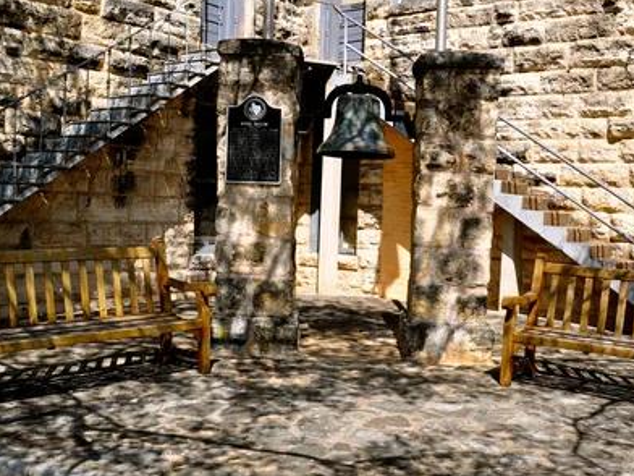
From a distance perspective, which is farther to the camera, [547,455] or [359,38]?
[359,38]

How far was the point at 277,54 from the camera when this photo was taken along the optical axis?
6.93 meters

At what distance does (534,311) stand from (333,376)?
175 cm

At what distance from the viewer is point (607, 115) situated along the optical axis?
29.9 ft

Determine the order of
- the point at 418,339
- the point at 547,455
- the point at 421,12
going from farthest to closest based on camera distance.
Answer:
the point at 421,12, the point at 418,339, the point at 547,455

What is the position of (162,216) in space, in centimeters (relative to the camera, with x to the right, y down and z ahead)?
(-212, -30, 1056)

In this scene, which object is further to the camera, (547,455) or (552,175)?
(552,175)

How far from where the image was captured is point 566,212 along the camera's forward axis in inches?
356

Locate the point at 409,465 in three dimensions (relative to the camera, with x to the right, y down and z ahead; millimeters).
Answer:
(506, 1233, 4120)

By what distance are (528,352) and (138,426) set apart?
3.33 m

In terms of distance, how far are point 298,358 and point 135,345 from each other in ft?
5.47

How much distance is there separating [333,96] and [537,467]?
175 inches

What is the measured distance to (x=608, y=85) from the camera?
29.8ft

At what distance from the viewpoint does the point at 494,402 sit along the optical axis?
18.1 ft

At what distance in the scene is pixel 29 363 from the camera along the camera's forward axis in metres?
6.56

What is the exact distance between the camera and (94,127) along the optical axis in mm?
8782

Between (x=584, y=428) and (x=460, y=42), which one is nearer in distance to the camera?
(x=584, y=428)

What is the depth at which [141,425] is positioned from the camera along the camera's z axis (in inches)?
189

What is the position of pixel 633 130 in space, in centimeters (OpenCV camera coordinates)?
(377, -128, 889)

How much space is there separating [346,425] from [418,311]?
222 cm

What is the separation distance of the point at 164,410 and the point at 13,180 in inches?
158

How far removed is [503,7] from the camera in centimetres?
1006

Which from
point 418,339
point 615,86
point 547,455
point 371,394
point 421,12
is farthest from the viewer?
point 421,12
